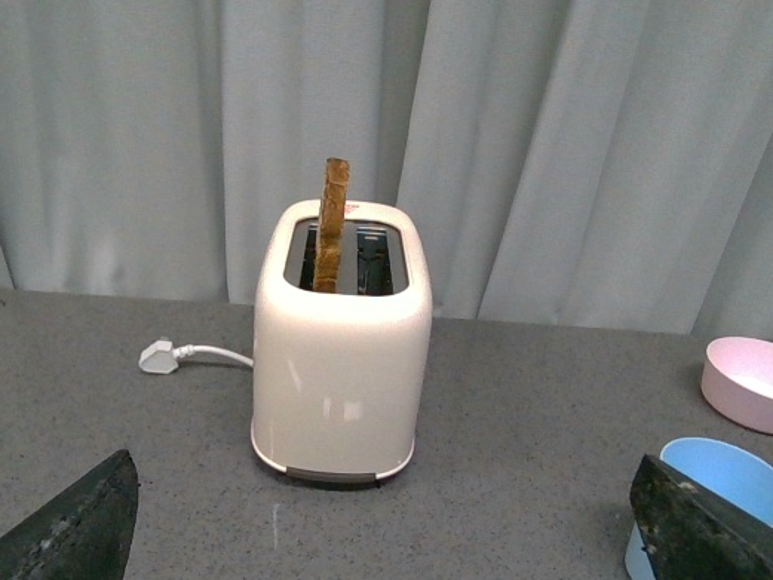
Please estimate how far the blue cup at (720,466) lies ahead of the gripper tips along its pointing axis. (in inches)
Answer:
9.4in from the fingertips.
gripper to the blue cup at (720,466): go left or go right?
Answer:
Pretty sure it's right.
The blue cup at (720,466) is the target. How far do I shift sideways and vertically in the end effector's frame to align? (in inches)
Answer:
Go 10.4in right and 7.8in down.
